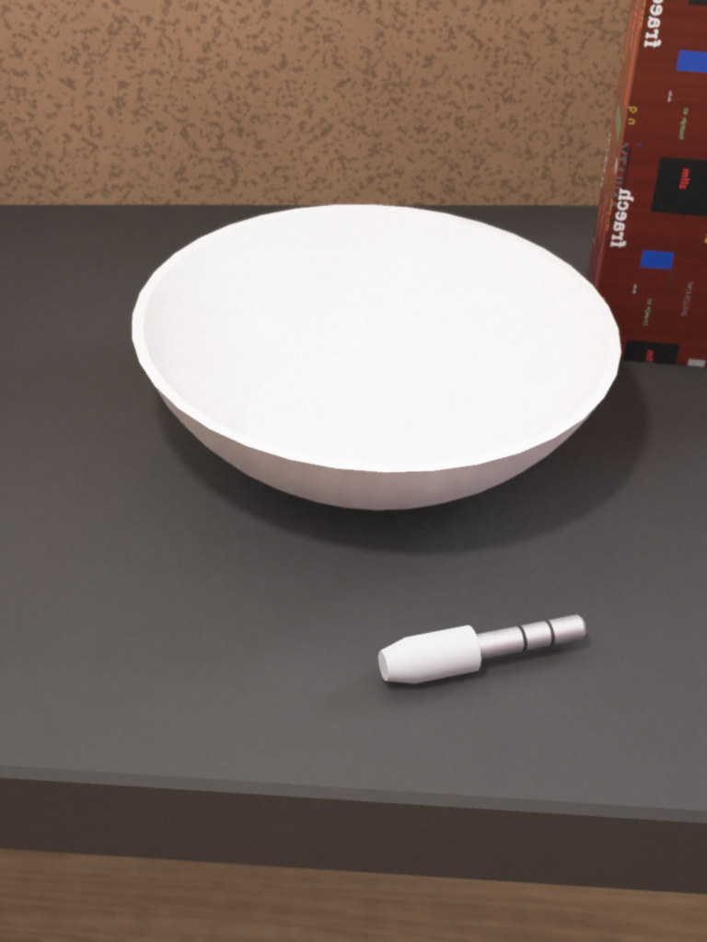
Depth reading at the bowl near (375, 351)?
Answer: 48.8 cm
Depth reading at the spot at pixel (173, 242)?
Answer: 54.6 cm
Depth reading at the plug near (469, 649)?
Answer: 37.7 cm
Depth reading at the spot at pixel (35, 449)?
Answer: 44.8 cm
